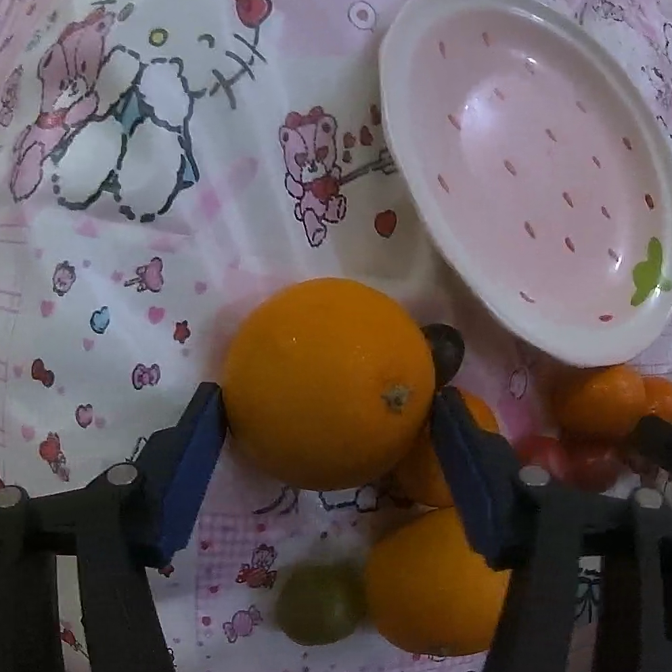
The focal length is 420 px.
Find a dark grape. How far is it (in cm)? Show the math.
Pixel: (445, 344)
Edge pixels: (439, 322), (453, 378)
Size in pixels = √((453 - 439)² + (378 - 322)²) = 58 px
Actual size ≈ 2.1 cm
Distance = focal length × actual size / size in pixels = 420 × 2.1 / 58 = 15.2 cm
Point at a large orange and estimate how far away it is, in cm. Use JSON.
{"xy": [327, 382], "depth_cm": 9.9}
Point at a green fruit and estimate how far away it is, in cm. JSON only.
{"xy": [320, 601], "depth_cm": 11.0}
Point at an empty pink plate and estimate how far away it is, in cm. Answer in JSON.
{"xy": [527, 178], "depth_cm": 18.0}
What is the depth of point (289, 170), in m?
0.14
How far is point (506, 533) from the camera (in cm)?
6.1
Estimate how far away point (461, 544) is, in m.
0.10
